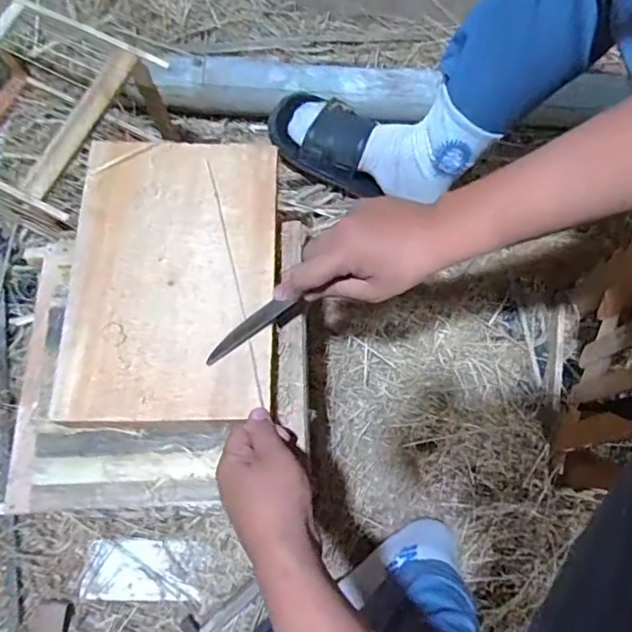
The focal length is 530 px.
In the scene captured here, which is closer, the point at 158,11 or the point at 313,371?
the point at 313,371

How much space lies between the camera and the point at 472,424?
709mm

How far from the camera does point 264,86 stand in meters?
0.793

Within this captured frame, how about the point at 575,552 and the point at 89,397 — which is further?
the point at 89,397

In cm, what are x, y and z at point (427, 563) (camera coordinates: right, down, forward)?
(12.0, 26.7, 57.2)

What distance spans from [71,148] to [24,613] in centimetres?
56.6

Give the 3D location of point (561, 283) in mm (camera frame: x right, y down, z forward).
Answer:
(359, -47, 777)

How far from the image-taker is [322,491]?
2.207 ft

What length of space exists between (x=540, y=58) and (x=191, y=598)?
2.475 ft

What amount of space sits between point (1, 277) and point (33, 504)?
0.431 meters

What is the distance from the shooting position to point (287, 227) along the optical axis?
0.570m

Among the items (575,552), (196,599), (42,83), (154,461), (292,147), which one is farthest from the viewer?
(42,83)

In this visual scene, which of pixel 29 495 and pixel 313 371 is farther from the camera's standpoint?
pixel 313 371

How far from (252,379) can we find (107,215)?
0.217 metres

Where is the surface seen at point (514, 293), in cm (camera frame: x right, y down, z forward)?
(29.4, -3.3, 78.5)

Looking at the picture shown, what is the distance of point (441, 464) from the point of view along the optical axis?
0.708 metres

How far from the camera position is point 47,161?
1.846 ft

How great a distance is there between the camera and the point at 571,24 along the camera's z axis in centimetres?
52.5

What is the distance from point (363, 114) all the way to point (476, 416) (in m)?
0.476

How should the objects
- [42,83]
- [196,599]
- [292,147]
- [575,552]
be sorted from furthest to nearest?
[42,83], [292,147], [196,599], [575,552]

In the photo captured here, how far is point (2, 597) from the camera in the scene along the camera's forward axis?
2.167 feet

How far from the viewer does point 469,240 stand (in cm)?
42.2

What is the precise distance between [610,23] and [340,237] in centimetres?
30.9
